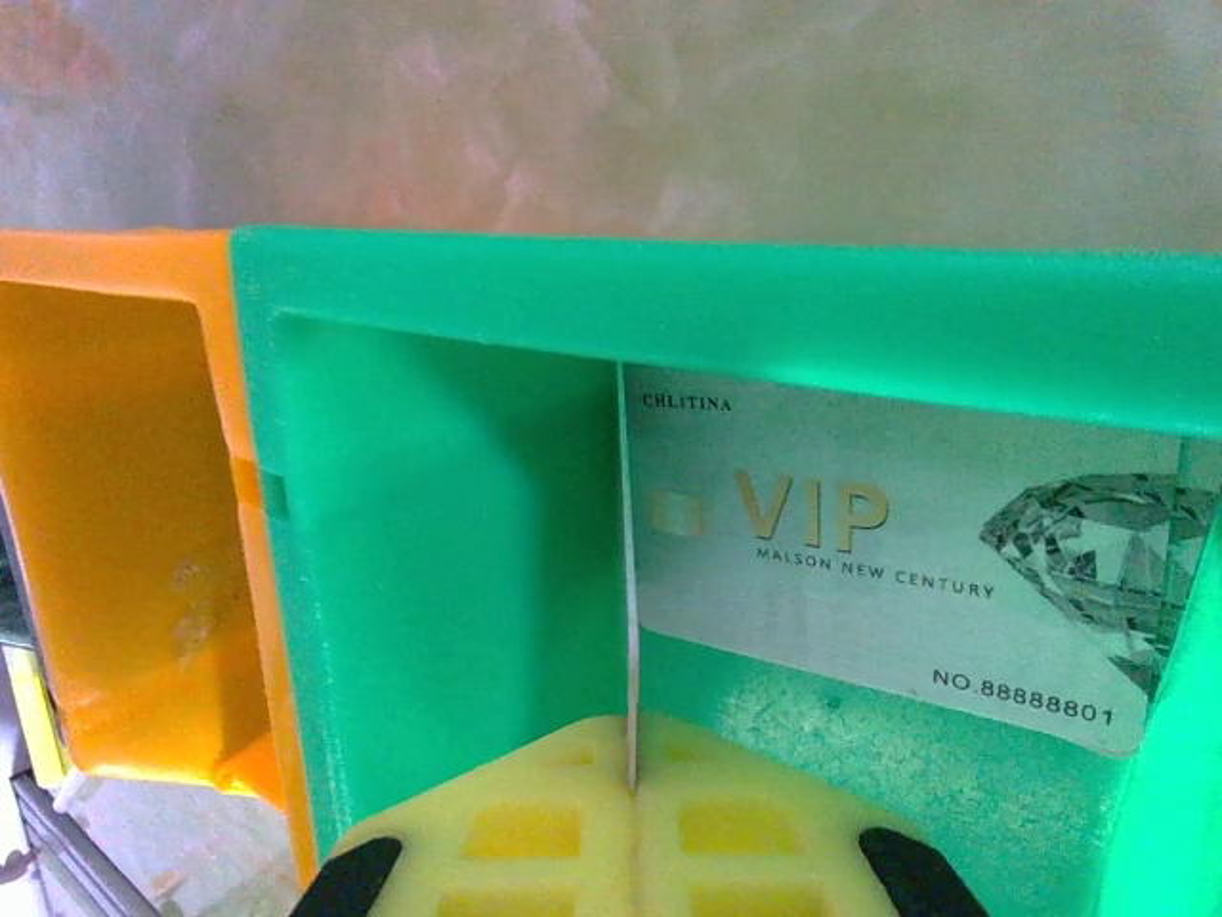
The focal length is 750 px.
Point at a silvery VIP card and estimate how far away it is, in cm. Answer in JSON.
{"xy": [898, 554], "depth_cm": 11.5}
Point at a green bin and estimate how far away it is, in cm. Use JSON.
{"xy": [438, 574], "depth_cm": 11.9}
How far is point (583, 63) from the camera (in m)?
0.15
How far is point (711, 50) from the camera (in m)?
0.13
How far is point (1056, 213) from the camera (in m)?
0.11
